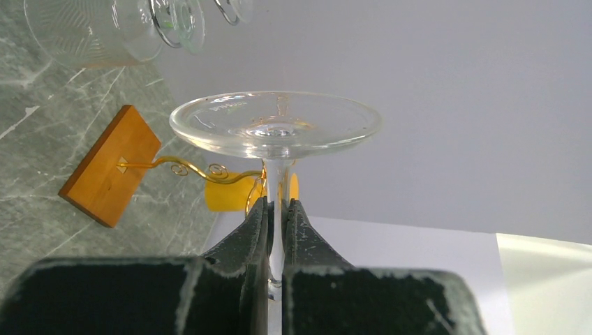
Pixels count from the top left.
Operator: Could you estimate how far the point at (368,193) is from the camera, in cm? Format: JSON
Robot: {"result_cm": 87.6}
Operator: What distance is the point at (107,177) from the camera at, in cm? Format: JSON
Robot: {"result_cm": 54.9}
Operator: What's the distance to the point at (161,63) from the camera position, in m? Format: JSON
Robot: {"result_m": 0.683}
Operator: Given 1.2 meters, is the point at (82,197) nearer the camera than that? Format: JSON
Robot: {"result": true}
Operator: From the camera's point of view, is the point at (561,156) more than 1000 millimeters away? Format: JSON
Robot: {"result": false}
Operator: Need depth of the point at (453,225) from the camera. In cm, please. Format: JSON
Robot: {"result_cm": 89.3}
